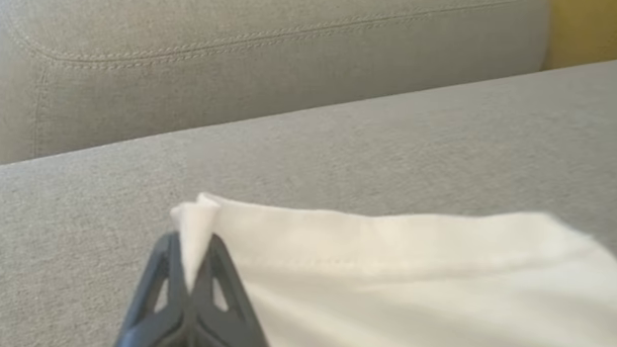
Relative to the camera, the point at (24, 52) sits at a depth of 342 mm.
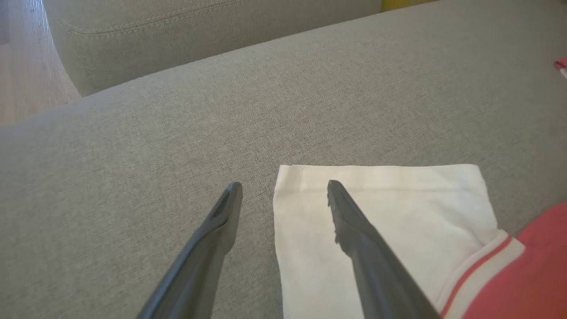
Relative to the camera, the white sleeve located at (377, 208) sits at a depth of 139 mm.
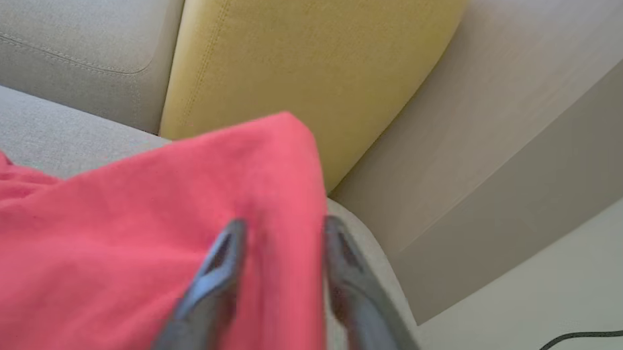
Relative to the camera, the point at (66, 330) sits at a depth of 95 mm.
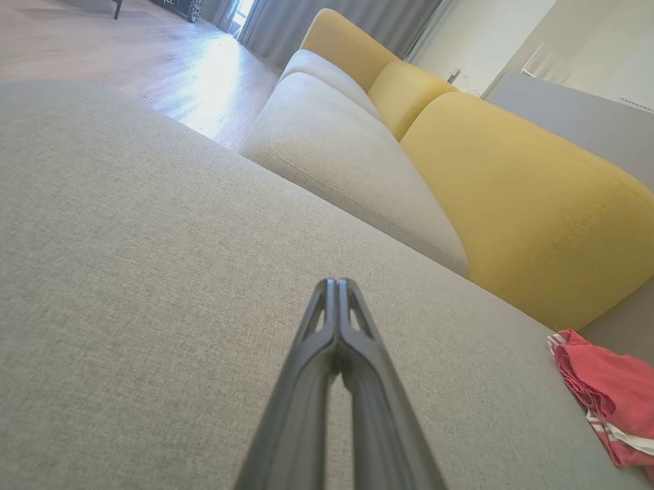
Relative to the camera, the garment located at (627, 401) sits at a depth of 369 mm.
